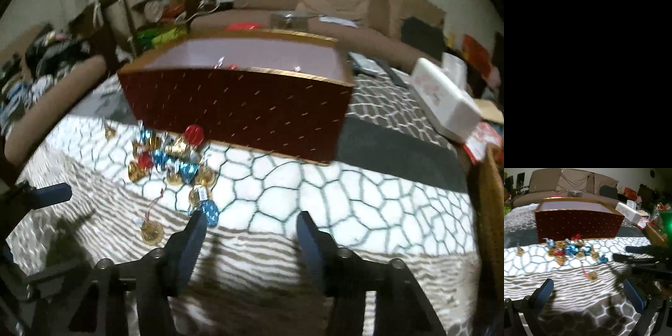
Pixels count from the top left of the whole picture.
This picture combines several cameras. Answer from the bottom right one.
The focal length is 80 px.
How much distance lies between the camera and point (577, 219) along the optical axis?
172mm

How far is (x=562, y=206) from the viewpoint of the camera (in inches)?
10.43

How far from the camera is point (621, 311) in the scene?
0.117m

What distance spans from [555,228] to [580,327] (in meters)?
0.194

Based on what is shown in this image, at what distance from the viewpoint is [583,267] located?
0.170 metres

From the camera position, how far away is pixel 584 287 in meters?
0.142

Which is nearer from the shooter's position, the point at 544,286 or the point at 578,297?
the point at 544,286

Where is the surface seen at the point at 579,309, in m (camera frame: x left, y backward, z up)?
(0.014, -0.111, -0.091)

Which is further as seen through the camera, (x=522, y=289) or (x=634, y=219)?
(x=634, y=219)

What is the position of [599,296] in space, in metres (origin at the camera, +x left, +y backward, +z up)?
(-0.020, -0.134, -0.079)

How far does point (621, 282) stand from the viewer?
162 millimetres

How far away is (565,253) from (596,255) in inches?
2.86

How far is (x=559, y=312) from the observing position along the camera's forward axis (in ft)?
0.330

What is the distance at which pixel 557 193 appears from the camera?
82.1 centimetres

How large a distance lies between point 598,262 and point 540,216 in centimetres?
16.0

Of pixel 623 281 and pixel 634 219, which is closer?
pixel 623 281

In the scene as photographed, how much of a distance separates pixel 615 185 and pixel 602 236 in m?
1.574
